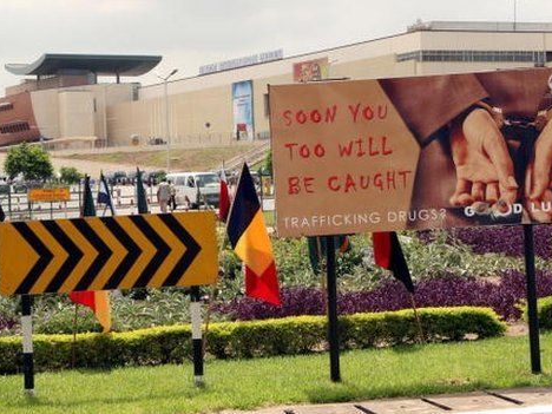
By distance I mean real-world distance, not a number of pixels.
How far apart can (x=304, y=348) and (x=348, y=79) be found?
13.3 ft

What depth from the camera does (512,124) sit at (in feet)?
34.4

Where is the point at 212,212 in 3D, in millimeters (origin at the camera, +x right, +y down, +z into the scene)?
(-544, 51, 10241)

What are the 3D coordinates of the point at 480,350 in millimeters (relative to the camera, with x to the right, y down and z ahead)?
(2130, 1498, 12414)

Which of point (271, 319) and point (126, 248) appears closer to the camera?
point (126, 248)

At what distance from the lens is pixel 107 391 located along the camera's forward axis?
34.5 feet

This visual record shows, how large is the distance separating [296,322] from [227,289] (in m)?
4.68

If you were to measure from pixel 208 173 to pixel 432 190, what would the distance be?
4040 centimetres

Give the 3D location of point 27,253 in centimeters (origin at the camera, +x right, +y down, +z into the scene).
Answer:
(-213, 39, 1013)

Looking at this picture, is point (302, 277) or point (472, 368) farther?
point (302, 277)

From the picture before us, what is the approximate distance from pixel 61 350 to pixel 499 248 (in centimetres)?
1226

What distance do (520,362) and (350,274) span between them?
8263mm

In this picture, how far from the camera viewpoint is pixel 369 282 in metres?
18.2

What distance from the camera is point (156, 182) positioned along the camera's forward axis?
76.0 m

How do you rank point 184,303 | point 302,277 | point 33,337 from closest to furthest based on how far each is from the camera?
point 33,337
point 184,303
point 302,277

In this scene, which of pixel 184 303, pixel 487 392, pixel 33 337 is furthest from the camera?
pixel 184 303

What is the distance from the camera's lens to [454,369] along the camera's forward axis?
1090 centimetres

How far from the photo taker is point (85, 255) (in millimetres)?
10179

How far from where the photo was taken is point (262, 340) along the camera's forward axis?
1328cm

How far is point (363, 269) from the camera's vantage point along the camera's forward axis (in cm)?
1933

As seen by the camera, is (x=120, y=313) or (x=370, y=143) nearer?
(x=370, y=143)

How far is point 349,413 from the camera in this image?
905 centimetres

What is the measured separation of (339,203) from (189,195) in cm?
4016
